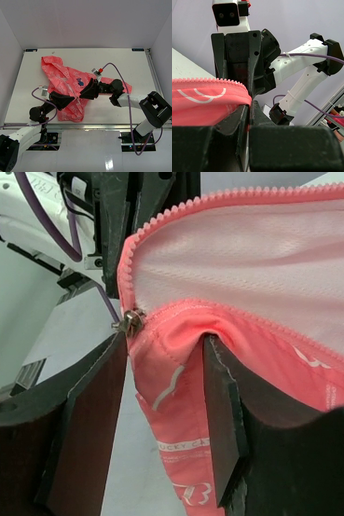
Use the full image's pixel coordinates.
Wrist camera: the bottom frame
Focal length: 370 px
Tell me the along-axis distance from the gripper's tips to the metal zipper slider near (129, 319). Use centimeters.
1.1 cm
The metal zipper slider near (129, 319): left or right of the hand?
left
